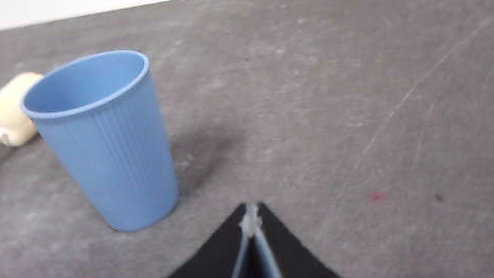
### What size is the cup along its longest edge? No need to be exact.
12 cm

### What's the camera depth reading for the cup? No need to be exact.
28 cm

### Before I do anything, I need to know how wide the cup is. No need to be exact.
7 cm

